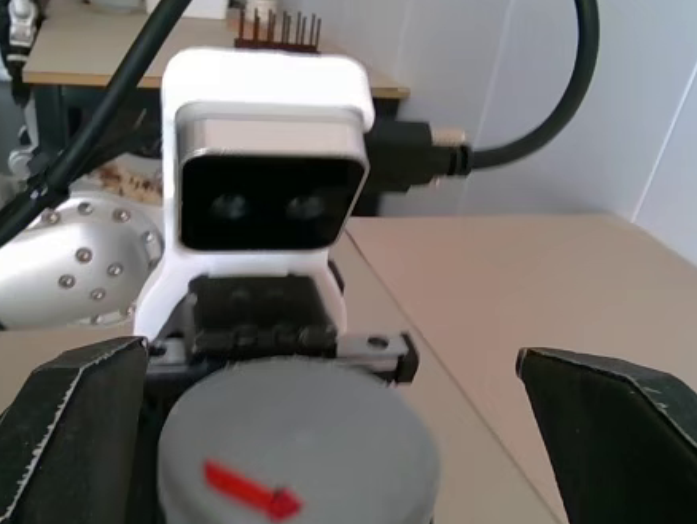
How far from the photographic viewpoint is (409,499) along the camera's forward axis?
0.324 feet

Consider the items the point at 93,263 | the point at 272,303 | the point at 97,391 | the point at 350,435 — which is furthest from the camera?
the point at 93,263

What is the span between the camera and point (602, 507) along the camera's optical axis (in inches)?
3.19

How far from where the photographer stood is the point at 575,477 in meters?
0.09

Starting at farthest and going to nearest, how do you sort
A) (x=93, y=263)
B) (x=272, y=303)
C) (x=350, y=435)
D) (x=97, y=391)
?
(x=93, y=263)
(x=272, y=303)
(x=350, y=435)
(x=97, y=391)

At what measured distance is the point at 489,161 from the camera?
171 millimetres

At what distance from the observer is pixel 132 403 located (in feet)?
0.29

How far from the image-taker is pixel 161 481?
98 mm

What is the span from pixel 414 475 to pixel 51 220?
16.5 cm

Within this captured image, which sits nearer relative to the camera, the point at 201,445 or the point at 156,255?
the point at 201,445

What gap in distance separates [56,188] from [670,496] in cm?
13.6

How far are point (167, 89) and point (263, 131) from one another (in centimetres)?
2.4

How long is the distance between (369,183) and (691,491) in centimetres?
11.0

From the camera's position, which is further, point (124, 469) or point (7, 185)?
point (7, 185)

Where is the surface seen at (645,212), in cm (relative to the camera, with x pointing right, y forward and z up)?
(39.4, 87.6, 6.4)

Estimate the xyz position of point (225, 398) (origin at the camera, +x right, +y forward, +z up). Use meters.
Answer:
(-0.023, 0.112, -0.025)

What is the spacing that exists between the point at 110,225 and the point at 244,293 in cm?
8.4

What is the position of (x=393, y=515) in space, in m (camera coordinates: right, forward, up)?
(0.007, 0.095, -0.039)

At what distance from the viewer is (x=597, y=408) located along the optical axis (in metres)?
0.08

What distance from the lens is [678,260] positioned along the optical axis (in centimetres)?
82.9

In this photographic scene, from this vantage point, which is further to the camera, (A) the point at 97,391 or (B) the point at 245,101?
(B) the point at 245,101

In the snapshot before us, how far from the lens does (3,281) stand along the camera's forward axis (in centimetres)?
21.1

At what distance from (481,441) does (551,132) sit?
31.7 cm
